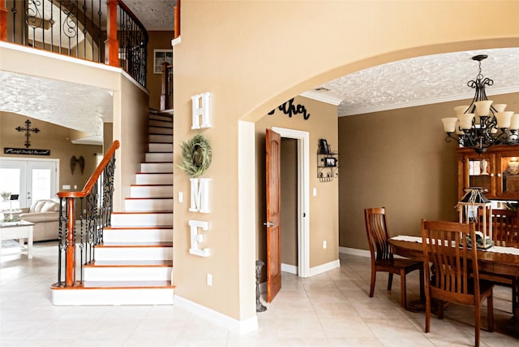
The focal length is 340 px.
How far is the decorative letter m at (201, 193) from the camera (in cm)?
350.8
